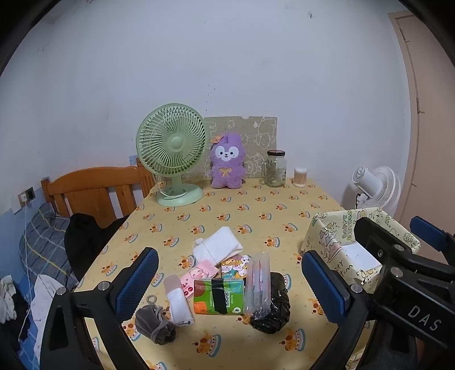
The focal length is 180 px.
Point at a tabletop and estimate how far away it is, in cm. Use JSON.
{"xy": [227, 216], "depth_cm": 49.5}
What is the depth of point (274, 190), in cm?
65.1
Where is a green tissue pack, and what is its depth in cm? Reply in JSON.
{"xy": [219, 296], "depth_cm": 22.0}
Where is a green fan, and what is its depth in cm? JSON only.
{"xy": [173, 150], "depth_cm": 45.0}
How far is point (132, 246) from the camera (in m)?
0.367
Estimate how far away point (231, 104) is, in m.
0.656
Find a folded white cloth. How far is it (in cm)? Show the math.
Position in the image: (217, 247)
Opposite edges: (194, 258), (236, 237)
Apparent span = √((236 - 194)² + (258 - 237)²) = 47 px
Actual span ≈ 9.0 cm
Distance from the camera = focal length · actual span / apparent span = 180 · 9.0 / 47 = 34.5 cm
